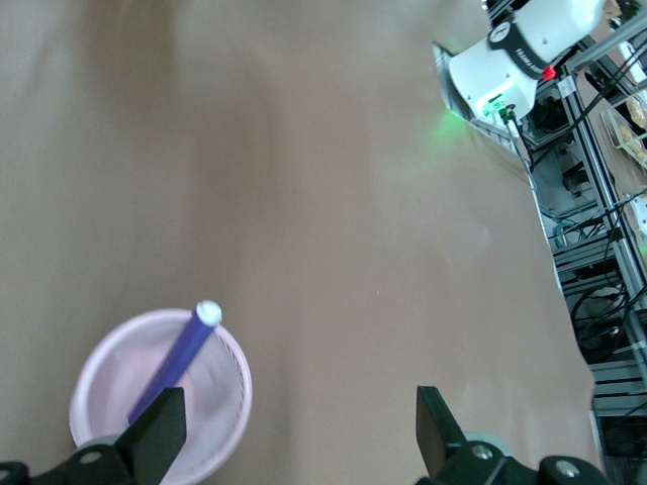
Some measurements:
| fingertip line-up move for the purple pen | left 47 mm and up 28 mm |
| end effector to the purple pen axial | 26 mm |
